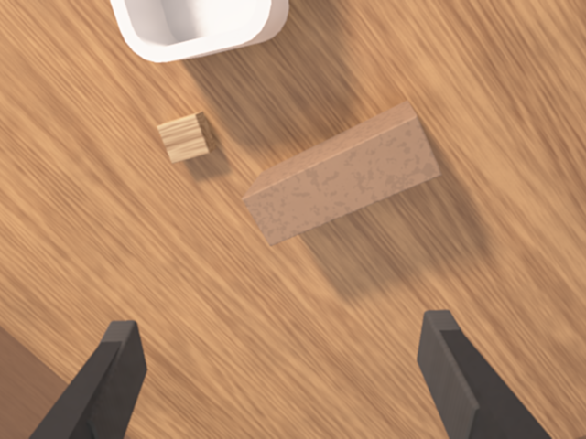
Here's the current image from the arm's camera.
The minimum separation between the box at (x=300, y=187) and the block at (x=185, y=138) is 4 cm.
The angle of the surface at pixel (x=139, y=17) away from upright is 0 deg.
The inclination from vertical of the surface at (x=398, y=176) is 90 deg.
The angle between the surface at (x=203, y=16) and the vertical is 90 deg.
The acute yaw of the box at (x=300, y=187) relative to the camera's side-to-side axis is 28 deg.
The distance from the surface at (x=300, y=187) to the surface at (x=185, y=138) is 10 cm.
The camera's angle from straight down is 26 deg.
